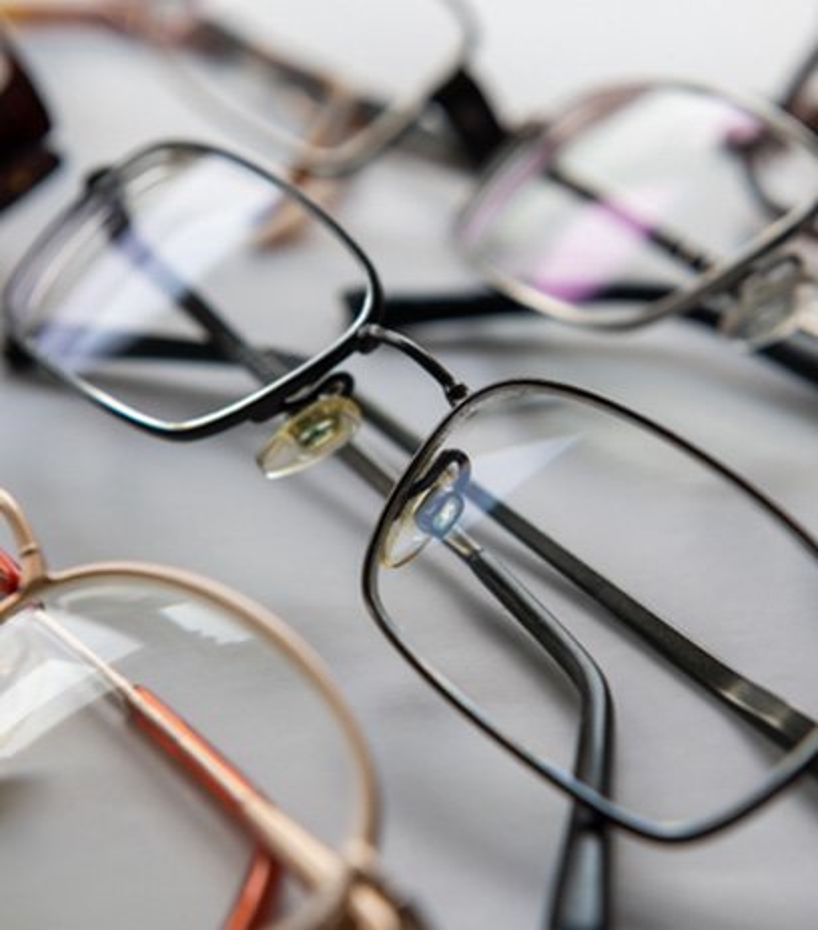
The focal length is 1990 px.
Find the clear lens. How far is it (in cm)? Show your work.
Location: (185, 287)
Opposite edges: (13, 311), (361, 263)
Span in the image = √((361 - 13)² + (311 - 263)²) = 351 px
True span ≈ 4.5 cm
Distance = focal length · true span / span in the image = 1990 · 4.5 / 351 = 25.5 cm
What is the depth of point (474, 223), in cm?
26.9
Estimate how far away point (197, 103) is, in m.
0.30
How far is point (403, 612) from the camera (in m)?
0.21
